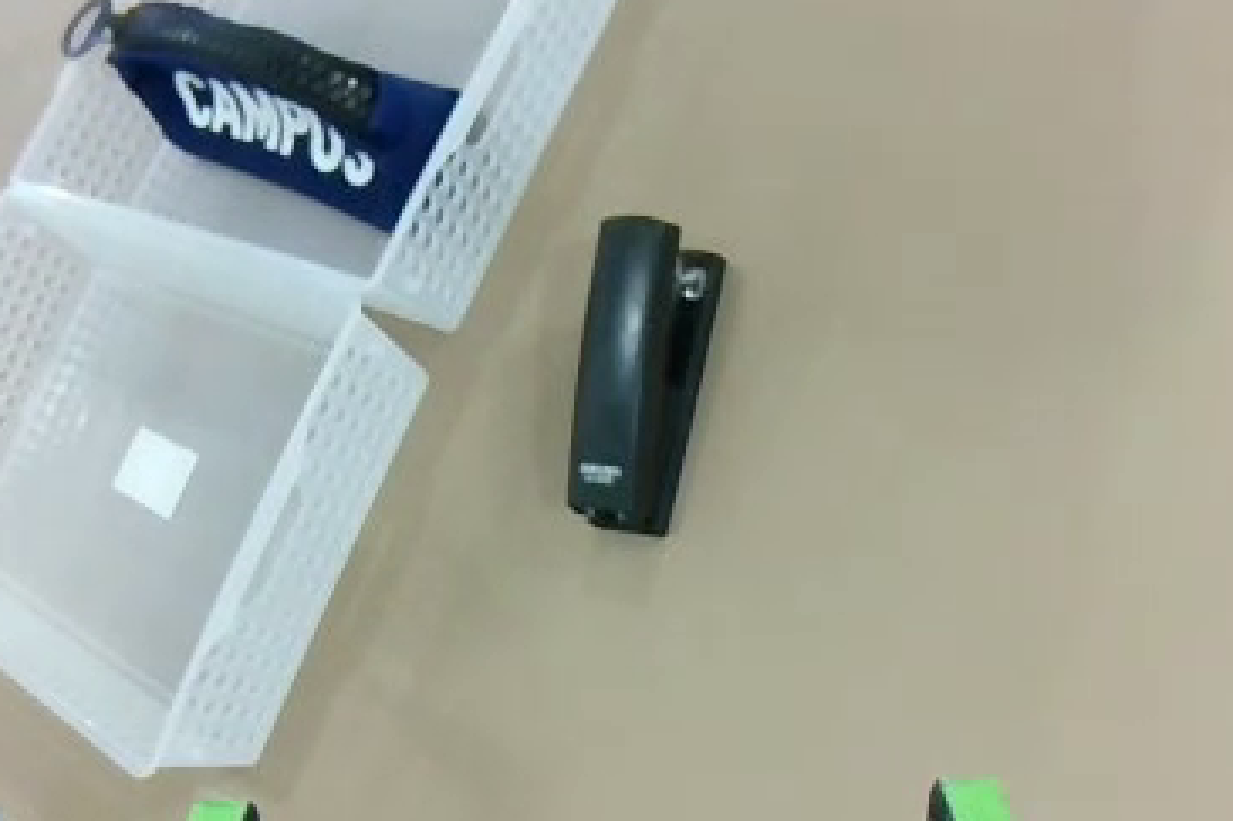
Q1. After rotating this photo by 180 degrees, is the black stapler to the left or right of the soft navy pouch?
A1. Left

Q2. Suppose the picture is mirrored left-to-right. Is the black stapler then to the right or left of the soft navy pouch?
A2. Left

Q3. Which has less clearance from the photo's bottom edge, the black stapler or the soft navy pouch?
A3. The black stapler

